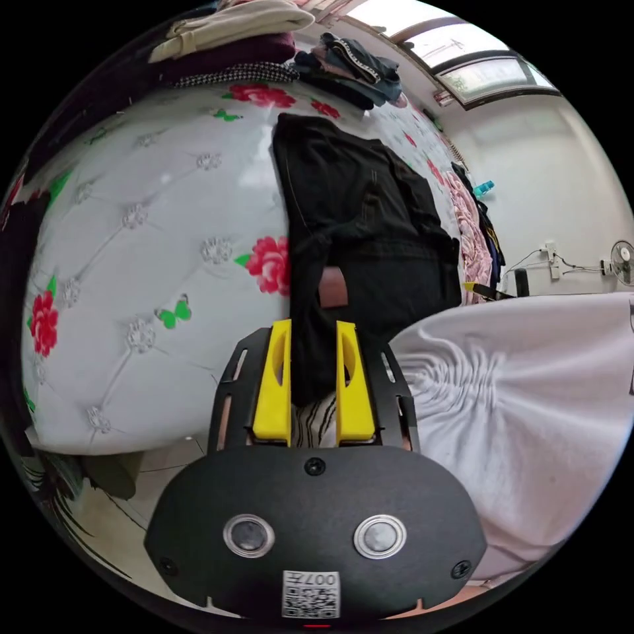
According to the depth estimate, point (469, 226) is 54.3cm from the camera.
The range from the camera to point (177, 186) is 13.9cm.
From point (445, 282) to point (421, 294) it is 11.9cm.
